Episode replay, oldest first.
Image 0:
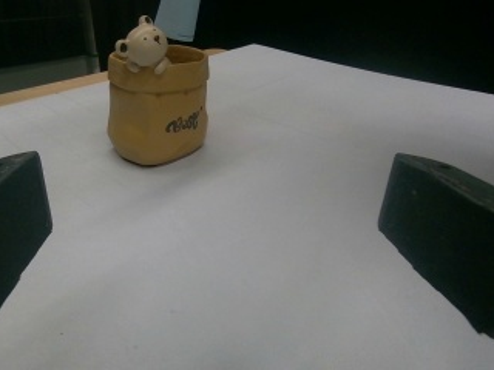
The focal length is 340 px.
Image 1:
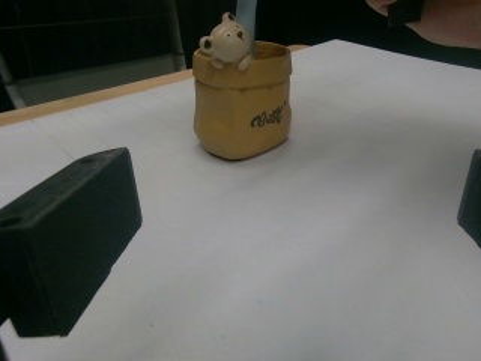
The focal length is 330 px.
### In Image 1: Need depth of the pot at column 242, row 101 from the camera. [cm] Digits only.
24.0

